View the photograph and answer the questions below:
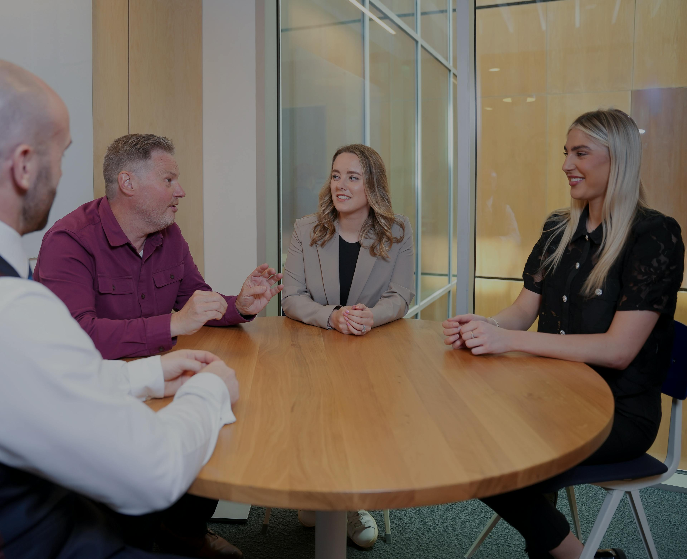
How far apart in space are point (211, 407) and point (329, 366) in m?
0.56

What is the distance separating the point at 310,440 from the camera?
3.56ft

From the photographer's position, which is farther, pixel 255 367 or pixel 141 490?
pixel 255 367

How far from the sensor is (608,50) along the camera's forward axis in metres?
2.87

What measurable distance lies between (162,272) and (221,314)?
1.72 ft

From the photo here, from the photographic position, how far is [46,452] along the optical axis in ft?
2.75

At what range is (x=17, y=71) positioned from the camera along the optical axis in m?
0.96

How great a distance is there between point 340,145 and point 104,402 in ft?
10.7

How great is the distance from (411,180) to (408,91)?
2.34 feet

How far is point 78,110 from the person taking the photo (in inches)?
103

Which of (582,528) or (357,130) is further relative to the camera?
(357,130)

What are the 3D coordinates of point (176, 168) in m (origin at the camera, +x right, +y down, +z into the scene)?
(-0.68, -0.45, 2.24)

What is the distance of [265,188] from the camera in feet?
11.7

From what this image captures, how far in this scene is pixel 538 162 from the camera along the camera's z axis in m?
3.09

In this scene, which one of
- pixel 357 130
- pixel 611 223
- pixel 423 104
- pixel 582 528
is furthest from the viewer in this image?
pixel 423 104

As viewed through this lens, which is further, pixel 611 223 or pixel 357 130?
pixel 357 130

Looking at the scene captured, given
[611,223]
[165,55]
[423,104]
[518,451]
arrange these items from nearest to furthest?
[518,451] → [611,223] → [165,55] → [423,104]

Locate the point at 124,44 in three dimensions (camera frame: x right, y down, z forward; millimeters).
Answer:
(-1169, -1256, 2939)

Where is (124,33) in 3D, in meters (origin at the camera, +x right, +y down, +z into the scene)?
(-1.17, -1.31, 2.94)

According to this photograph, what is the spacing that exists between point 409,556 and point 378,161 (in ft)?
5.73

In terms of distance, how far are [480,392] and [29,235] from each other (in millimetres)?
2081

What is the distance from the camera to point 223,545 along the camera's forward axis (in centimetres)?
212

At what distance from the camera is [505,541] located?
7.72 ft
